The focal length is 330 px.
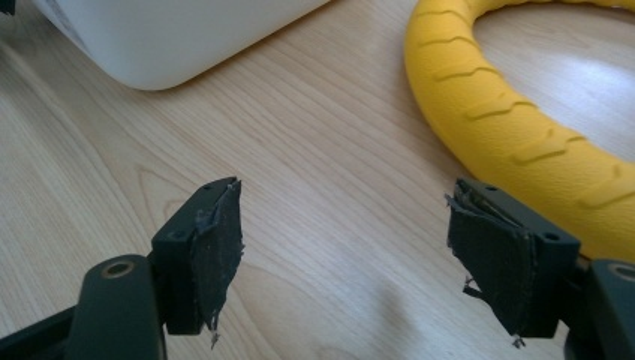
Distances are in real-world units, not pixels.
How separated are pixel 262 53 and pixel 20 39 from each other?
17.6cm

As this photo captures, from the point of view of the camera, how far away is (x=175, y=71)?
0.191m

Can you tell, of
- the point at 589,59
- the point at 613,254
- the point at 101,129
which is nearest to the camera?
the point at 613,254

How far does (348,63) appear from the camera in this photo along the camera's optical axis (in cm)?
22.2

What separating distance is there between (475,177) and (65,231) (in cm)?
20.5

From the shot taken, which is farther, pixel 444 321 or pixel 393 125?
pixel 393 125

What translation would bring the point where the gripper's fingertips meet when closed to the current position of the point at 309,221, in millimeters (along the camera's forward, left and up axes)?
(45, 12, -11)

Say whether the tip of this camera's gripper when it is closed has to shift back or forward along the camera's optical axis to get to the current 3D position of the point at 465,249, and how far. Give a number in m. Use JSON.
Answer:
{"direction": "back", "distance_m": 0.020}

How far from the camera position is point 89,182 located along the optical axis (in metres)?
0.167

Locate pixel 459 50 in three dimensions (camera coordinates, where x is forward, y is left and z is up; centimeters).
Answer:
(16.6, -7.3, 6.7)

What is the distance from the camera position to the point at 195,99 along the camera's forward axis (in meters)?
0.202

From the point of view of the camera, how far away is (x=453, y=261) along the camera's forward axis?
0.483 ft

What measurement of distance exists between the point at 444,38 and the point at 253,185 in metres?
0.127

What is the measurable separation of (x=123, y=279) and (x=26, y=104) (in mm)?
207

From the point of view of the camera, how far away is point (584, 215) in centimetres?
12.4

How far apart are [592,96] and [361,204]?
6.95 inches

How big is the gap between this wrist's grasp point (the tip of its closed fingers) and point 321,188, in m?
0.056

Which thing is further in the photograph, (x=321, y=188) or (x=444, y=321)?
(x=321, y=188)

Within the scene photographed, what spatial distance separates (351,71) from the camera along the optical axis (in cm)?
21.8

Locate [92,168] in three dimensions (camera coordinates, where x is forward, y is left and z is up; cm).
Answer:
(17.2, 11.9, 0.6)

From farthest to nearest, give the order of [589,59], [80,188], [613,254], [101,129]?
1. [589,59]
2. [101,129]
3. [80,188]
4. [613,254]

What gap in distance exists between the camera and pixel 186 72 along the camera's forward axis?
0.198 meters

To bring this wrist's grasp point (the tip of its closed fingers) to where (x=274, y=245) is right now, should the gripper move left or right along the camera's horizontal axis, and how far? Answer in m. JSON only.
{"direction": "left", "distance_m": 0.028}

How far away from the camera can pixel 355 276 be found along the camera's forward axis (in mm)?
143

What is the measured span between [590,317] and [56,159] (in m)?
0.227

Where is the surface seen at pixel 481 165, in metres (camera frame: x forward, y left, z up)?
(0.149, -0.076, 0.007)
